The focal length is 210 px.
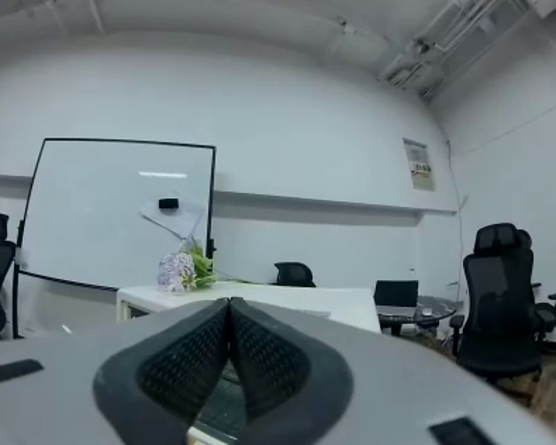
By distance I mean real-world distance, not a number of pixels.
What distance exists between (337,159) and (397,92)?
58.49 inches

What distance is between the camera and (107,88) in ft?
3.588

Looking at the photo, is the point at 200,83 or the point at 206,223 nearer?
the point at 206,223

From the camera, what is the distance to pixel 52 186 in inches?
31.43

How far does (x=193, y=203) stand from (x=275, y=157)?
0.697 m

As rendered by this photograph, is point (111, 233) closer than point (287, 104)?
Yes

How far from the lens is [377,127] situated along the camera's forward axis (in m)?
1.905

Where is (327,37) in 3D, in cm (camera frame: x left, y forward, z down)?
(-56.6, 163.3, -175.3)

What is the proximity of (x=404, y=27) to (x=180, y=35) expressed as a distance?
2.266m

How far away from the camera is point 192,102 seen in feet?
4.330

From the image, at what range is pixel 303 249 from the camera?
1.580 m

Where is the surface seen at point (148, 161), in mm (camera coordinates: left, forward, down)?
(732, 1028, -341)

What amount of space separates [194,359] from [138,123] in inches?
63.48

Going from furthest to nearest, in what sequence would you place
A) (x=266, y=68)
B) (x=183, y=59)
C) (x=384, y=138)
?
1. (x=384, y=138)
2. (x=266, y=68)
3. (x=183, y=59)

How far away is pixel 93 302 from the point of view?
3.386ft

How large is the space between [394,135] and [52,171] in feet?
9.322

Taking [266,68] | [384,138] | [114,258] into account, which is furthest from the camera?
[384,138]

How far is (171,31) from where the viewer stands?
132.3cm

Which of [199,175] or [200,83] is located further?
[200,83]

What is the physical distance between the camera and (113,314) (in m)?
1.074

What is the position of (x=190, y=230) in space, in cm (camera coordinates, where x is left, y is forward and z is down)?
(46.6, 108.1, 5.0)

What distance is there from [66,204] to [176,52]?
150.6 cm

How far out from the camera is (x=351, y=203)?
166.9 centimetres
